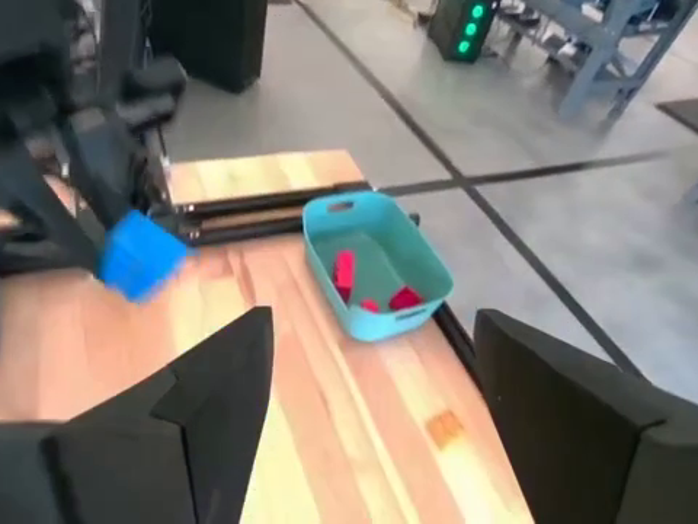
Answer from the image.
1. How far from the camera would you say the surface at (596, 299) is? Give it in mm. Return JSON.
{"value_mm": 2065}
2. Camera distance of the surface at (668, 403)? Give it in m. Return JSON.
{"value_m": 0.07}
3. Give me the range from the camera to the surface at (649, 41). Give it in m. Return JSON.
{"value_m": 3.41}
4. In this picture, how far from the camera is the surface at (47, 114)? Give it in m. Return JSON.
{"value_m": 0.24}
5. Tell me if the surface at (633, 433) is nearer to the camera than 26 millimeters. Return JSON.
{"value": false}
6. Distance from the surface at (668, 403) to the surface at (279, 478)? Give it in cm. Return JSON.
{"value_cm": 46}
